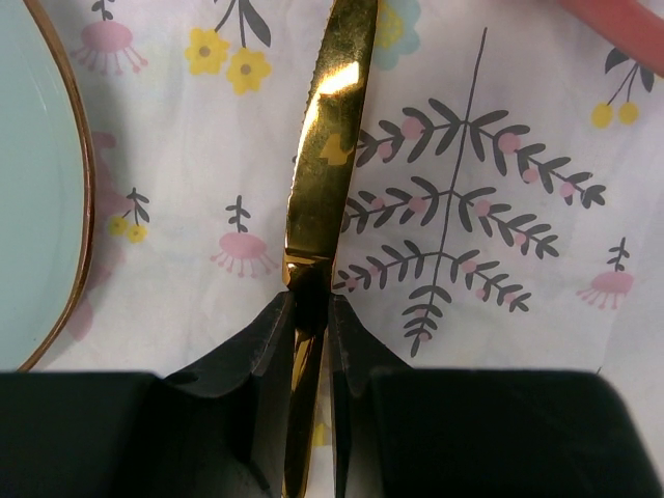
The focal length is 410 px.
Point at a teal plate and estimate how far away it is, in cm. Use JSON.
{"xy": [36, 187], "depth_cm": 13.4}
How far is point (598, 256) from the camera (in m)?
0.152
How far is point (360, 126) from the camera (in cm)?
13.7
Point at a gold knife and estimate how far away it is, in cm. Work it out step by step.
Location: (327, 156)
Opposite edges: (285, 241), (336, 249)
Apparent size = sqrt((336 - 285)^2 + (249 - 241)^2) = 52 px
Physical size: about 1.8 cm
Depth = focal length * physical size / apparent size = 410 * 1.8 / 52 = 14.2 cm
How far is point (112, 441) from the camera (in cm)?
3.1
